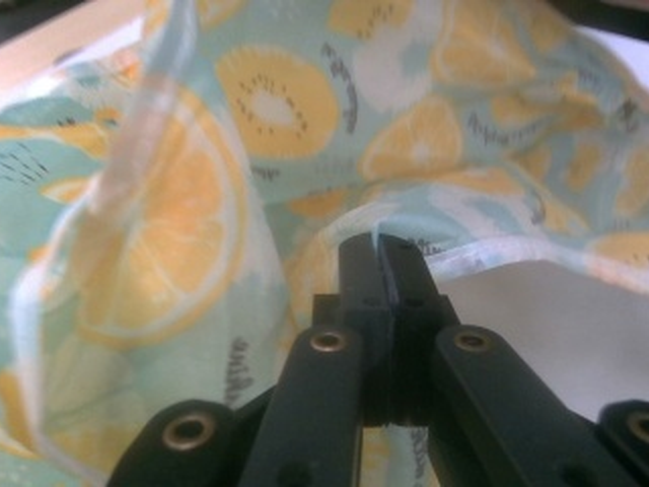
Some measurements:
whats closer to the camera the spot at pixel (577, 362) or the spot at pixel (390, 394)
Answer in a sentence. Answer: Of the two, the spot at pixel (577, 362) and the spot at pixel (390, 394), the one nearest the camera is the spot at pixel (390, 394).
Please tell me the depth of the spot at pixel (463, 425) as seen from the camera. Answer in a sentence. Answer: Looking through the camera, the spot at pixel (463, 425) is about 6.2 cm away.
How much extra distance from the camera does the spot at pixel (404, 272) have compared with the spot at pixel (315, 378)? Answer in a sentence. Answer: The depth of the spot at pixel (404, 272) minus the depth of the spot at pixel (315, 378) comes out to 3.0 cm.
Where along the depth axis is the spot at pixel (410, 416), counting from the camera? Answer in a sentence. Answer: The distance from the camera to the spot at pixel (410, 416) comes out to 8.2 cm.
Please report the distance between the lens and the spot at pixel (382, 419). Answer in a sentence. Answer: The camera sees the spot at pixel (382, 419) at a depth of 8.2 cm.
